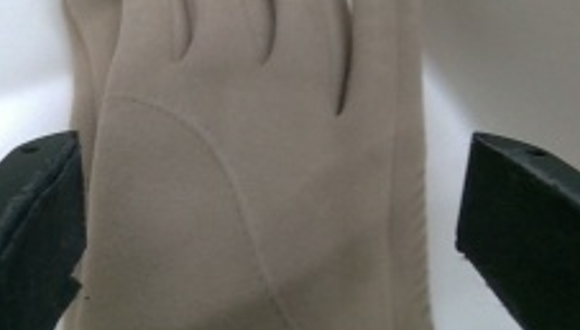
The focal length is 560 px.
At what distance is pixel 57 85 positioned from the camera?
16.8cm

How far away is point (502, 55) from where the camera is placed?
17.3 centimetres

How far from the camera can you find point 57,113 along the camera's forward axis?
0.165m

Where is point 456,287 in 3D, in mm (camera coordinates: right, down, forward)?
(46, 34, 164)

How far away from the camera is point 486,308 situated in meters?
0.164

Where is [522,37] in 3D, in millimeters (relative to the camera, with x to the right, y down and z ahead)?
(66, -37, 165)

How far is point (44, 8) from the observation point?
177mm

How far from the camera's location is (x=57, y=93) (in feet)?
0.549

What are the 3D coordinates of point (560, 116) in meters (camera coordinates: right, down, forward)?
(0.076, -0.014, 0.165)

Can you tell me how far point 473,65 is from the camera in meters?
0.181

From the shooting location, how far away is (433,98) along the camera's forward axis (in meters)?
0.187

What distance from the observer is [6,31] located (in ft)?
0.564
